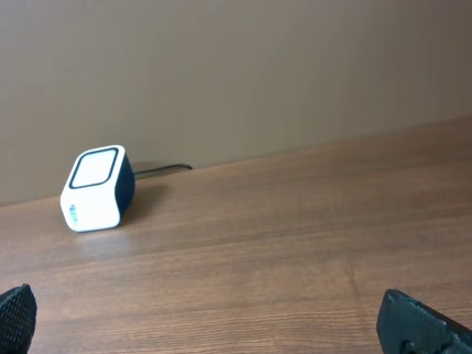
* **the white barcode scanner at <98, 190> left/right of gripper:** Left
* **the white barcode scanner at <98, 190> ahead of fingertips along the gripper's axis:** 38.2 cm
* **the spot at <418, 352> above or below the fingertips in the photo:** Below
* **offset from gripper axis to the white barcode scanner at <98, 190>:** 15.8 cm left, 16.2 cm down
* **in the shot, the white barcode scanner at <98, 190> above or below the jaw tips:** Above
